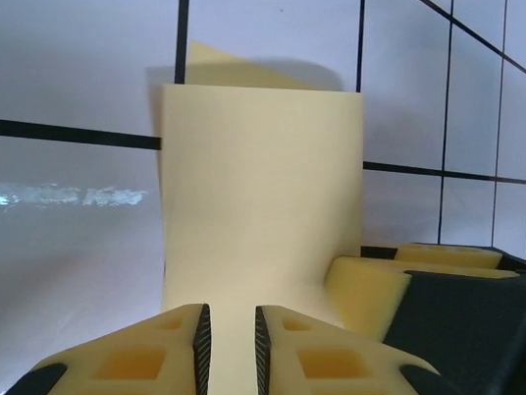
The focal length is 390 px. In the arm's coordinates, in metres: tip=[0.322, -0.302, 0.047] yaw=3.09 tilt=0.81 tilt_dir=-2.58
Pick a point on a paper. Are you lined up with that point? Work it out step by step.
Paper: pixel (263, 163)
Where the gripper would land if lowered straight down: (154, 286)
Gap right in the picture ≈ 0.045 m
Gap up in the picture ≈ 0.038 m
Picture right, in the arm's axes = (cos(yaw), sin(yaw)) = (cos(3.09), sin(3.09)) = (-0.999, 0.052)
Picture up, in the arm's axes = (-sin(yaw), cos(yaw)) = (-0.052, -0.999)
Move = gap right × picture right + gap up × picture up = 0.045 × (-0.999, 0.052) + 0.038 × (-0.052, -0.999) = (-0.047, -0.036) m
Goal = tip + move = (0.322, -0.302) + (-0.047, -0.036) = (0.275, -0.338) m
Length of the move = √((-0.047)² + (-0.036)²) = 0.059 m
Lined up (within 0.02 m)? 0.059 ≥ 0.02, so no
